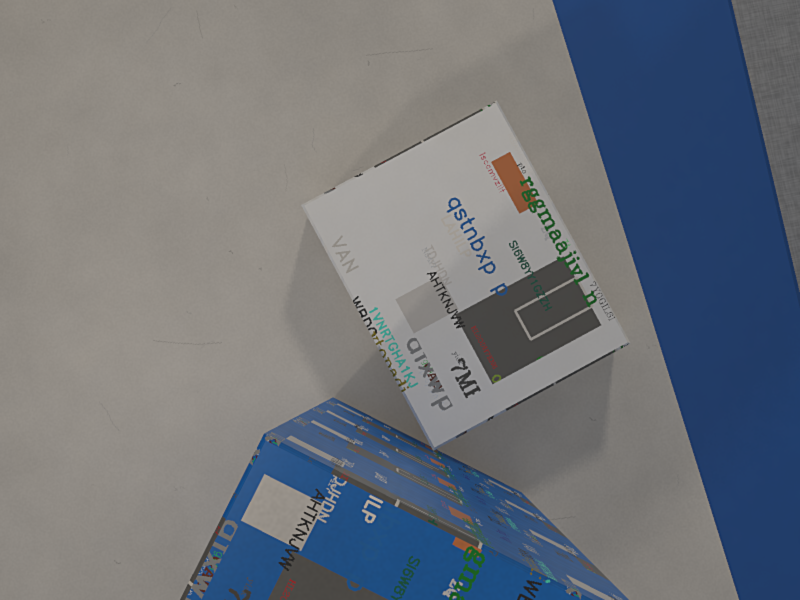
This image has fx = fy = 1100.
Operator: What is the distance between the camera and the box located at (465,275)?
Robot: 34.6 cm
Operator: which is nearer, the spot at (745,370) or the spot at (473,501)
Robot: the spot at (473,501)
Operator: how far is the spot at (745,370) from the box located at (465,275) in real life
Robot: 10.4 cm
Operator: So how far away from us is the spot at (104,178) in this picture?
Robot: 37.4 cm
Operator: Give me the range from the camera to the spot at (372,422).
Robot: 34.0 cm
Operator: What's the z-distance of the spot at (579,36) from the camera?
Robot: 37.8 cm
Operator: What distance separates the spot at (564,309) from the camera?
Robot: 34.6 cm
